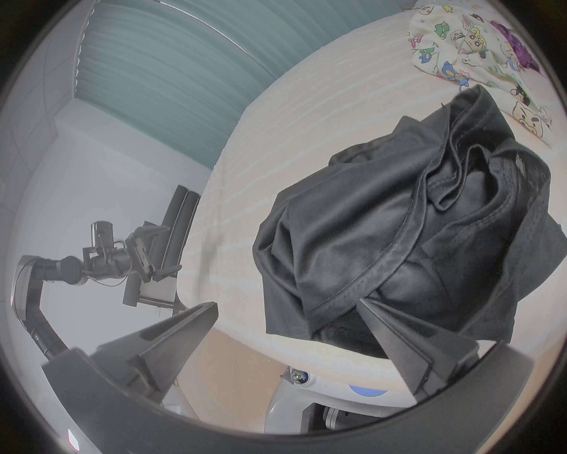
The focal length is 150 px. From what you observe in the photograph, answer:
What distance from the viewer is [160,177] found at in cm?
165.2

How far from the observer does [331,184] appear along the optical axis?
12.9 centimetres

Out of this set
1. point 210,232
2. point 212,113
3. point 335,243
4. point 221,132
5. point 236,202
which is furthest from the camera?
point 221,132

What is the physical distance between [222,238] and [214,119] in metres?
1.796

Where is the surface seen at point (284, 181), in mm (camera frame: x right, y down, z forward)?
(3, -83, 270)

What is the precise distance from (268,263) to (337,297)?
79 millimetres

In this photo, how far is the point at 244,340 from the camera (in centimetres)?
21.2

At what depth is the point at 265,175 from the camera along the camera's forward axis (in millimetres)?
328

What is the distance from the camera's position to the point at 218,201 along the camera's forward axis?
490 millimetres

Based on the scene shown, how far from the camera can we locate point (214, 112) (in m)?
1.368

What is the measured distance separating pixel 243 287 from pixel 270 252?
126 mm

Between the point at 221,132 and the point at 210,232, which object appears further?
the point at 221,132

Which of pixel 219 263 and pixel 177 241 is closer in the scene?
pixel 219 263

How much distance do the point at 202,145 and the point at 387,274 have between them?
2.353 metres

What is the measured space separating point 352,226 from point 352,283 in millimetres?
47

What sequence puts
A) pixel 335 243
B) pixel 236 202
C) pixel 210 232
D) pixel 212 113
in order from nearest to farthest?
pixel 335 243
pixel 236 202
pixel 210 232
pixel 212 113

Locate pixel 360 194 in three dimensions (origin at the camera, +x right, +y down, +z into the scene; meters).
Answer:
(0.061, -0.026, 0.111)

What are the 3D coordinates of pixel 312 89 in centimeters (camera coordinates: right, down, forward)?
(8.8, -41.9, 36.1)

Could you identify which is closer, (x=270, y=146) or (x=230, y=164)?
(x=270, y=146)

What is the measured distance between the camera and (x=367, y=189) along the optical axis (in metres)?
0.109

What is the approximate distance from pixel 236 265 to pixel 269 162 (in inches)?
9.43

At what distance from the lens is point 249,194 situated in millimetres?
348

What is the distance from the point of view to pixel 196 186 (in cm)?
200.0
